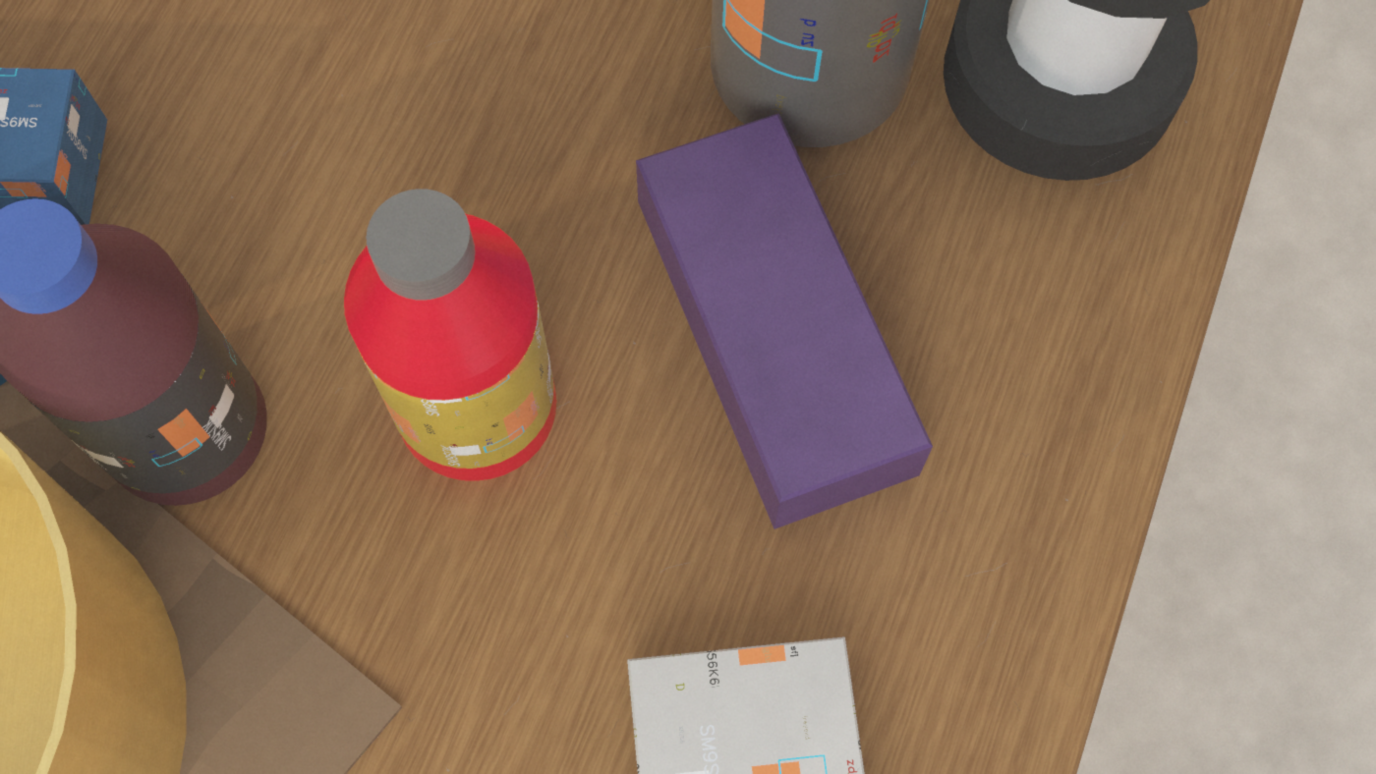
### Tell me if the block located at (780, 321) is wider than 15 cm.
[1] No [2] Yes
[1] No

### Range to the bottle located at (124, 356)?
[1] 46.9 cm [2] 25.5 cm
[1] 46.9 cm

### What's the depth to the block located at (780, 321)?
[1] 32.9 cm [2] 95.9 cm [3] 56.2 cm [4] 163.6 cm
[3] 56.2 cm

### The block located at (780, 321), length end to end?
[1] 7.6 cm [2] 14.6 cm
[2] 14.6 cm

